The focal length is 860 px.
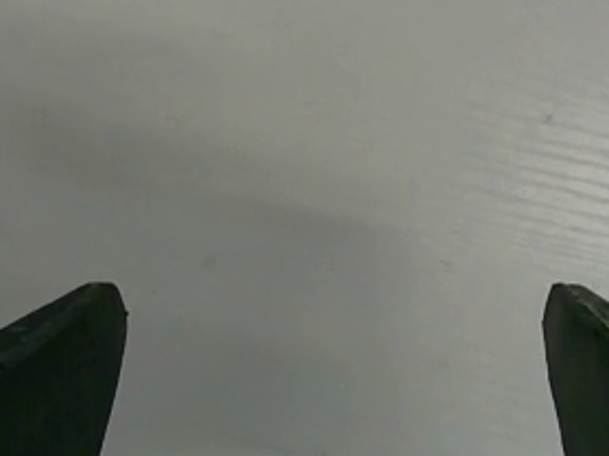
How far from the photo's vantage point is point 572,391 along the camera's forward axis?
12.9 cm

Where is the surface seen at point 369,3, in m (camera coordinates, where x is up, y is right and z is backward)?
(0.061, 0.018, -0.228)

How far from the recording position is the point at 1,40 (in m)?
0.238

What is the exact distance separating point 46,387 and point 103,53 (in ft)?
0.454

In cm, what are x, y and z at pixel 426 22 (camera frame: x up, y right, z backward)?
(5.6, 3.3, -22.6)

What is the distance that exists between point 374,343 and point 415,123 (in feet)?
0.200

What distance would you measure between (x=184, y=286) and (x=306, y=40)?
75 mm

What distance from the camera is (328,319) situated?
0.233m

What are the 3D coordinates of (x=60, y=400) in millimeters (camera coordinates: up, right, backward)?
(-24, -35, -123)

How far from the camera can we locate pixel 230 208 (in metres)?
0.234

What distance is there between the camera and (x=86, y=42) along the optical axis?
236mm

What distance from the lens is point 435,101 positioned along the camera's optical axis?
22.7cm

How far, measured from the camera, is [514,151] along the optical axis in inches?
8.89

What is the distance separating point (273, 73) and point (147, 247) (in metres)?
0.059

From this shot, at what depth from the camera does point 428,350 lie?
23.1 centimetres

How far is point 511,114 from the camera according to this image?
0.740 ft

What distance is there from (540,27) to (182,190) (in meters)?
0.107

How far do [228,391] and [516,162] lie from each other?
0.331 ft
